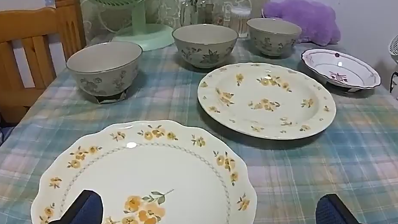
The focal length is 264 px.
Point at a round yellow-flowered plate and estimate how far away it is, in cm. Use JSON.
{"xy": [266, 99], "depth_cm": 40.9}
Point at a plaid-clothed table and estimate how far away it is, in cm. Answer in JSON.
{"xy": [356, 161], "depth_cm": 30.5}
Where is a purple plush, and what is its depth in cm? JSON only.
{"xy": [309, 20], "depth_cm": 62.8}
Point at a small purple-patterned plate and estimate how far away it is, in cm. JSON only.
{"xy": [341, 73], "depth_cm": 50.7}
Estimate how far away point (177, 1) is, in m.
0.682
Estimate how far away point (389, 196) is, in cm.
25.4
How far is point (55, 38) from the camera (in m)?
0.700
